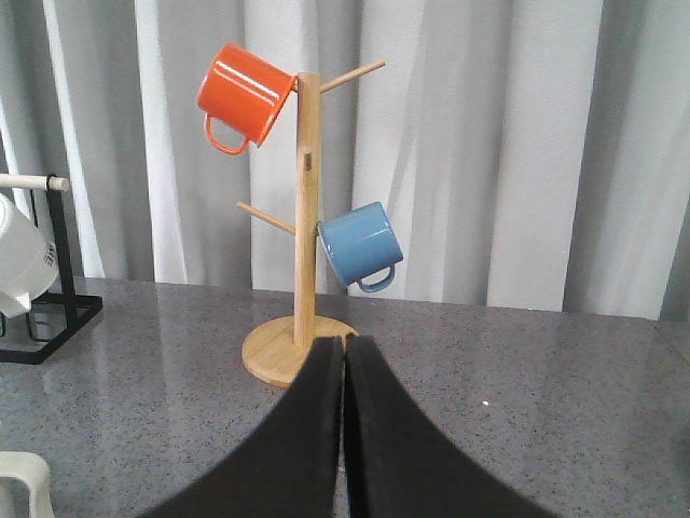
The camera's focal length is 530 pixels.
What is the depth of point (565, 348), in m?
0.595
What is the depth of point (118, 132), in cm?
69.3
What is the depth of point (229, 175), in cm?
69.1
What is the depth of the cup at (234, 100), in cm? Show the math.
Real span ≈ 7.0 cm
Endpoints: (202, 83), (273, 121)
Apparent span = √((273 − 202)² + (121 − 83)²) = 81 px
Distance = focal length × real span / apparent span = 530 × 7.0 / 81 = 45.8 cm
